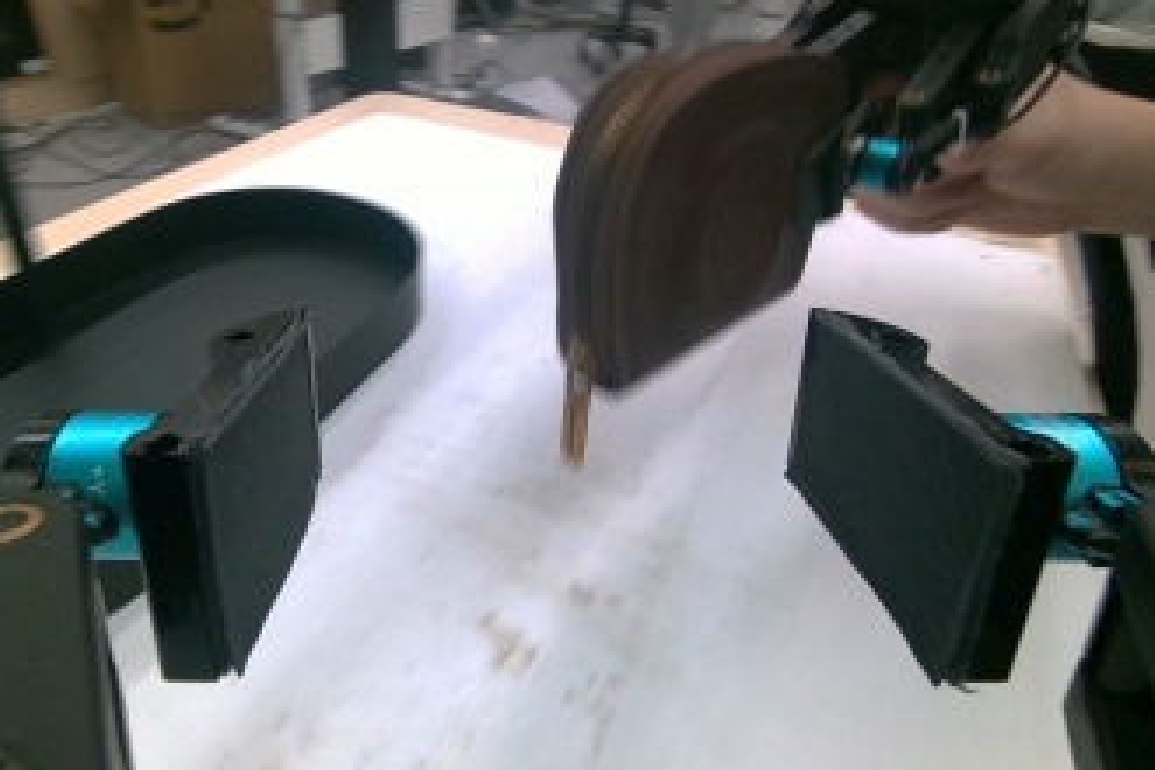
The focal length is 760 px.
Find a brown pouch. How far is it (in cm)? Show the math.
Location: (705, 166)
Endpoints: (700, 54), (700, 341)
Span in the image = 341 - 54 = 287 px
Actual span: about 8.0 cm
Distance from the camera = focal length * actual span / span in the image = 760 * 8.0 / 287 = 21.2 cm
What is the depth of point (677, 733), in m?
0.205
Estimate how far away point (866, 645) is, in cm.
23.0
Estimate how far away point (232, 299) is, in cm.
38.2
